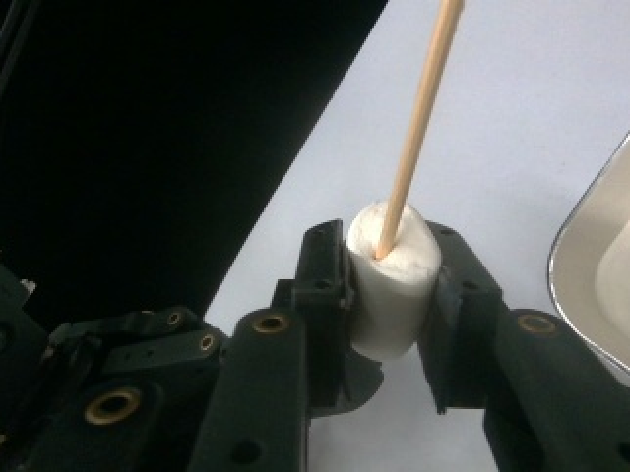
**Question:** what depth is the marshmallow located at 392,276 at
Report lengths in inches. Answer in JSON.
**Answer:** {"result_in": 3.4}

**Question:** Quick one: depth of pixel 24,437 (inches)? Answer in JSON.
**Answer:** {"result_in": 5.3}

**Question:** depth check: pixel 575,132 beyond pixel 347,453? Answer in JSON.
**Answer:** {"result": false}

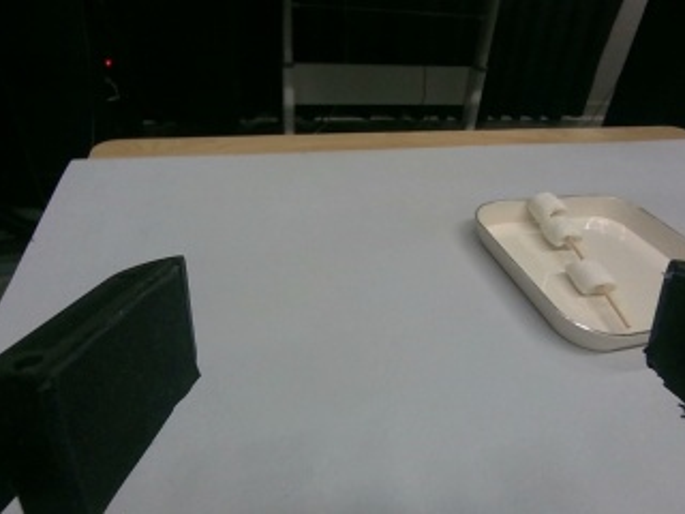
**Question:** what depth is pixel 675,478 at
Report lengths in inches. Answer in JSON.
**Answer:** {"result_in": 7.5}

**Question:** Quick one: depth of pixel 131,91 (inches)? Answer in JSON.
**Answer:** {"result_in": 68.2}

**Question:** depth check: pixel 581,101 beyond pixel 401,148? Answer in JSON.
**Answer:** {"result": true}

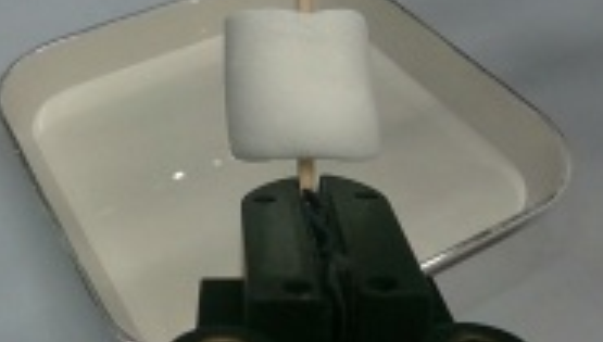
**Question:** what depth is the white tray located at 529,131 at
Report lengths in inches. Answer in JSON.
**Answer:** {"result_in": 9.2}

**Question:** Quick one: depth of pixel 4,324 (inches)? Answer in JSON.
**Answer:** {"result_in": 7.5}

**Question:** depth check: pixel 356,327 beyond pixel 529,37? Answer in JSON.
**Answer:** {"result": false}

